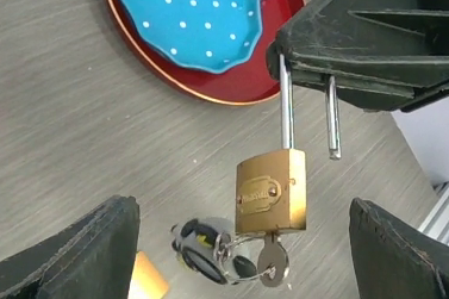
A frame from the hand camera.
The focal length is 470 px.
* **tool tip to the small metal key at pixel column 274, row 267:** 0.023 metres.
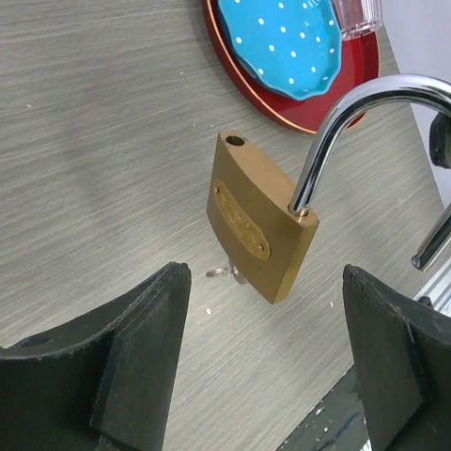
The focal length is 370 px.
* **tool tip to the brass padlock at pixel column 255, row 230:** 0.023 metres.
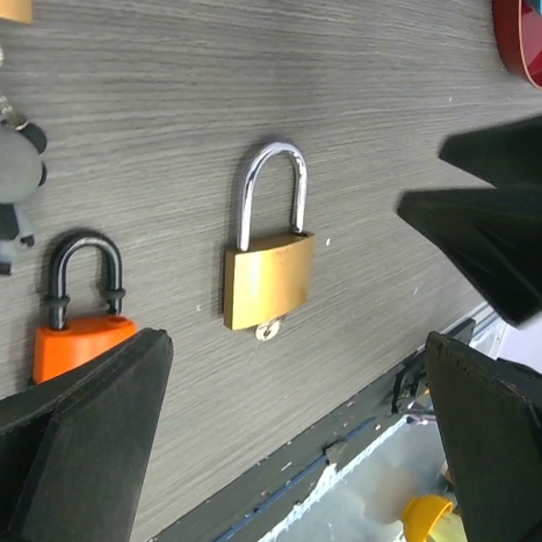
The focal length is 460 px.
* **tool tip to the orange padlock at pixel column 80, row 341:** 0.106 metres.
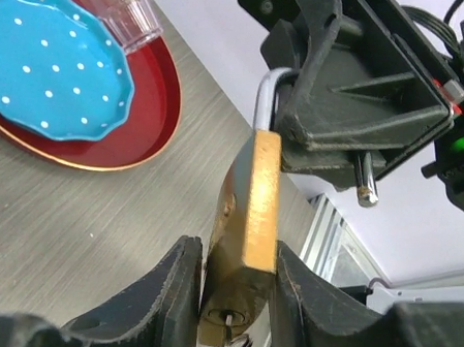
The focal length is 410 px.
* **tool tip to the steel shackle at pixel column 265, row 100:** 0.055 metres.
